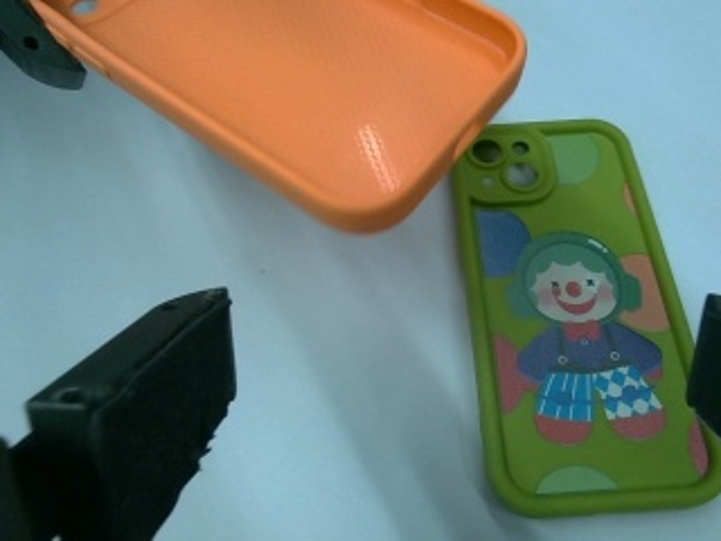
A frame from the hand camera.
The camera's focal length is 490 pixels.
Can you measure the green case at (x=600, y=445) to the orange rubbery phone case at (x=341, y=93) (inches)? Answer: ~5 in
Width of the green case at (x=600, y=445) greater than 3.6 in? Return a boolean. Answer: False
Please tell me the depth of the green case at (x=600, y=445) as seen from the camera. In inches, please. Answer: ~6 in
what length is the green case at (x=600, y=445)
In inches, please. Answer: ~6 in
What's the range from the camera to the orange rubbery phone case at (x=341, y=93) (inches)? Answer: ~5 in
